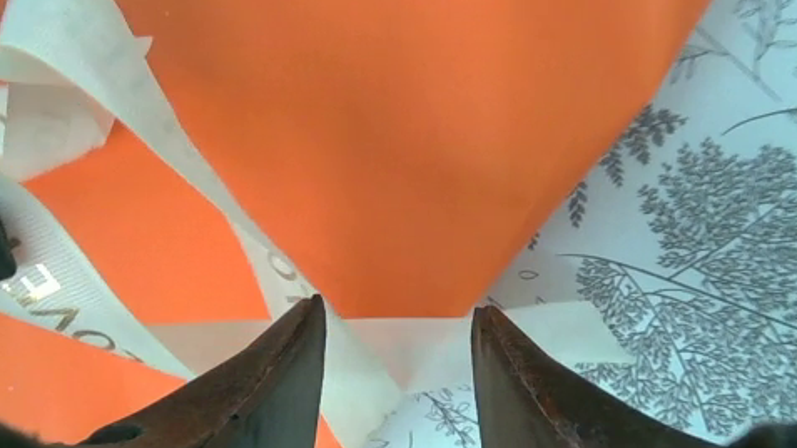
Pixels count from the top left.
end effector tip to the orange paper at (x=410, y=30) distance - 96 millimeters
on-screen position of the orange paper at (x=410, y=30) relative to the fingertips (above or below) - above
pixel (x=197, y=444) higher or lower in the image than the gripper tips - lower
